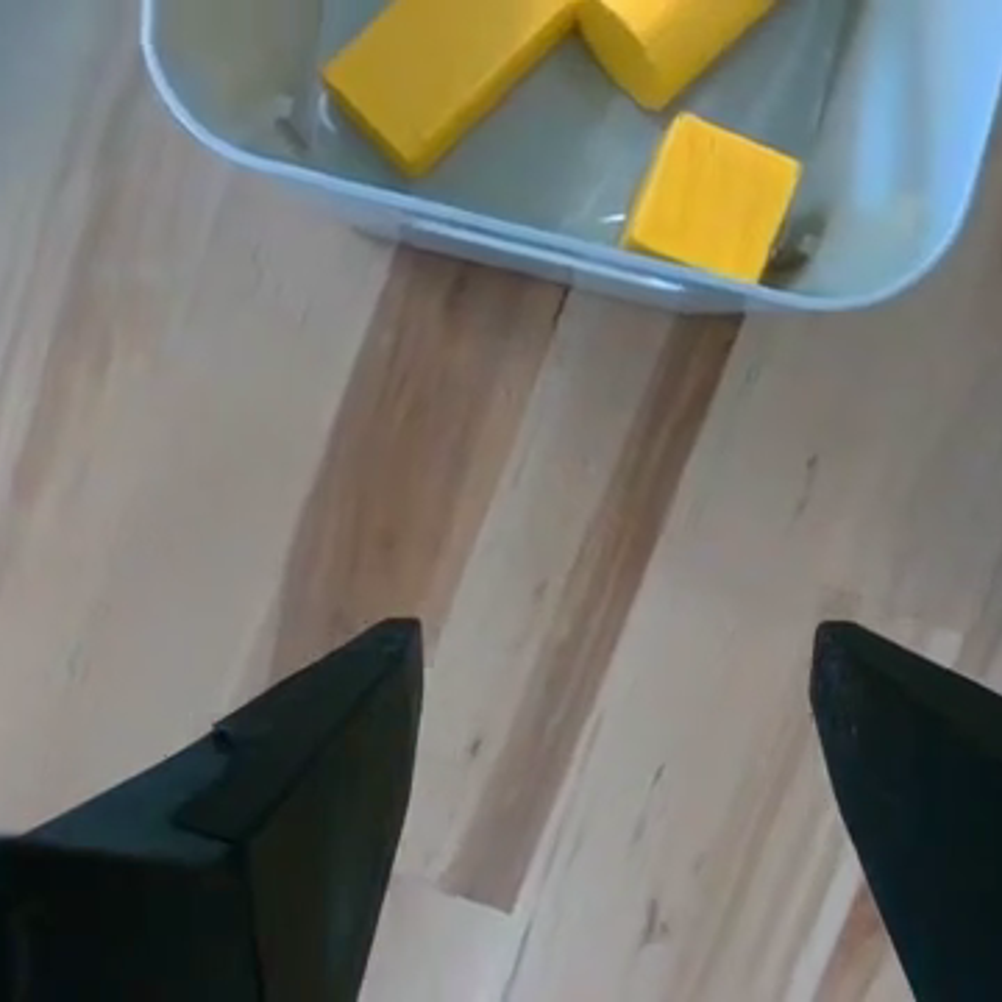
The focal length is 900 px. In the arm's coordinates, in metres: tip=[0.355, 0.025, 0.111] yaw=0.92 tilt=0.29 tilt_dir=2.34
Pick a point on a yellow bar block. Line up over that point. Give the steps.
Yellow bar block: at (661, 59)
Spot straight below the gripper: (572, 555)
Offset right in the picture ≈ 0.018 m
Offset up in the picture ≈ 0.112 m
Picture right, in the arm's axes = (cos(yaw), sin(yaw)) = (cos(0.92), sin(0.92)) = (0.606, 0.796)
Picture up, in the arm's axes = (-sin(yaw), cos(yaw)) = (-0.796, 0.606)
Move = offset right * picture right + offset up * picture up = 0.018 * (0.606, 0.796) + 0.112 * (-0.796, 0.606) = (-0.078, 0.082) m
Target = tip + move = (0.355, 0.025) + (-0.078, 0.082) = (0.277, 0.107) m
Length of the move = sqrt((-0.078)^2 + 0.082^2) = 0.113 m
Lined up to begin with (within 0.02 m)? 0.113 >= 0.02, so no
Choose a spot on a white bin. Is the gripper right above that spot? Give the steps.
White bin: at (894, 162)
Spot straight below the gripper: (572, 555)
Offset right in the picture ≈ 0.061 m
Offset up in the picture ≈ 0.083 m
Picture right, in the arm's axes = (cos(yaw), sin(yaw)) = (cos(0.92), sin(0.92)) = (0.606, 0.796)
Picture up, in the arm's axes = (-sin(yaw), cos(yaw)) = (-0.796, 0.606)
Move = offset right * picture right + offset up * picture up = 0.061 * (0.606, 0.796) + 0.083 * (-0.796, 0.606) = (-0.029, 0.099) m
Target = tip + move = (0.355, 0.025) + (-0.029, 0.099) = (0.326, 0.124) m
Length of the move = sqrt((-0.029)^2 + 0.099^2) = 0.103 m
Lined up (within 0.02 m)? 0.103 >= 0.02, so no
